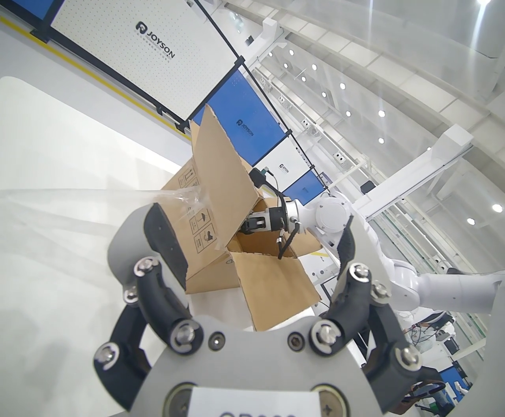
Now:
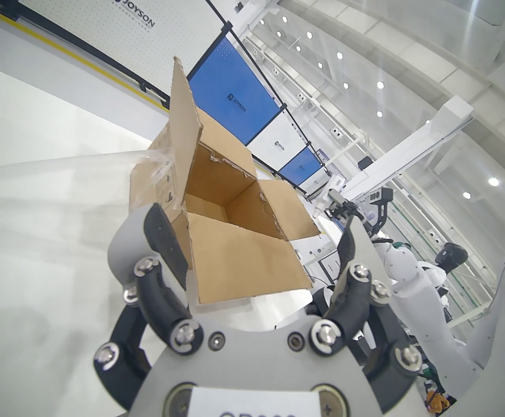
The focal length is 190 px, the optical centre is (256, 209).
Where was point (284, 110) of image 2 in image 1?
[289, 135]
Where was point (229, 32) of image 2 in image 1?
[241, 65]
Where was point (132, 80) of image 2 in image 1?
[150, 104]
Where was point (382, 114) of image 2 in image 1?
[384, 141]
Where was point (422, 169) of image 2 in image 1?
[425, 195]
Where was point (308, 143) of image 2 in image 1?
[312, 166]
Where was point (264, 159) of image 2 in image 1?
[269, 180]
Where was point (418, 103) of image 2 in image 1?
[418, 131]
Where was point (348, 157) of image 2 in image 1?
[350, 181]
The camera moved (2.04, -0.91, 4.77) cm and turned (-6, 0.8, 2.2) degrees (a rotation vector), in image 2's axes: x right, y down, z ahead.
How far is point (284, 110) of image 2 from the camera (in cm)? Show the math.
Same point in image 1: (289, 135)
Lens distortion: small
With the camera's turn undone = (289, 135) rotated by (6, -0.8, -2.2) degrees = (284, 110)
Disparity in x = 284 − 284 = 0 px, too small to triangulate
Depth by eye ≈ 318.1 cm
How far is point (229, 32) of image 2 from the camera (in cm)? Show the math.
Same point in image 1: (241, 65)
Lens distortion: too large to triangulate
Depth by eye ≈ 196.1 cm
